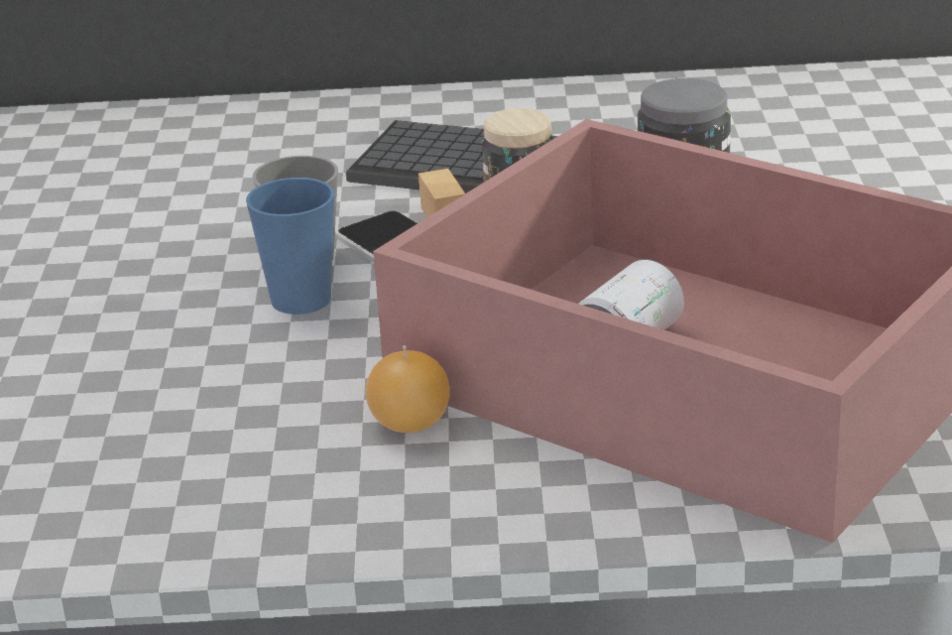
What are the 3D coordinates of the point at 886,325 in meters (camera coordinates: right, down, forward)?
(0.339, 0.007, 1.523)

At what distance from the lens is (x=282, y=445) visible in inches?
55.78

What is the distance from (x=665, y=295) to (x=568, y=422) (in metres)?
0.172

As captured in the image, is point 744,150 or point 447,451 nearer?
point 447,451

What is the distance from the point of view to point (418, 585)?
4.162ft

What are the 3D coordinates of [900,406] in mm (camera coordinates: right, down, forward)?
(304, 63, 1316)

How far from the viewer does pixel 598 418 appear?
1.361 m

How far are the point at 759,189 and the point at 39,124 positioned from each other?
851mm

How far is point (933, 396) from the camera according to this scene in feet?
4.489

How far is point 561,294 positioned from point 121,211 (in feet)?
1.543

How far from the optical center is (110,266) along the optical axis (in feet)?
5.561

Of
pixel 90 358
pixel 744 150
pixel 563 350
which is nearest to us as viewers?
pixel 563 350

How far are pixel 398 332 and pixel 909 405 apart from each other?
0.398 metres

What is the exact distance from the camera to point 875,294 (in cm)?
151.6

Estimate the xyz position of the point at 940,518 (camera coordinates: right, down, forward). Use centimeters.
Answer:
(32.7, 14.1, 129.5)

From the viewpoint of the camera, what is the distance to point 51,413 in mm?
1475

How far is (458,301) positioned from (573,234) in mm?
275

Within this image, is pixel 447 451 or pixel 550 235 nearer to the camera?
pixel 447 451

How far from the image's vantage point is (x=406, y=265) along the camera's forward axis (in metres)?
1.416

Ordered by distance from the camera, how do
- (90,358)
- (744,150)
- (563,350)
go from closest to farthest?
(563,350) < (90,358) < (744,150)

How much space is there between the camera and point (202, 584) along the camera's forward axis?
126.8 centimetres

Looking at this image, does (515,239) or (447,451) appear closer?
(447,451)

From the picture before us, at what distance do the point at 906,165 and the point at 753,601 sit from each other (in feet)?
2.090
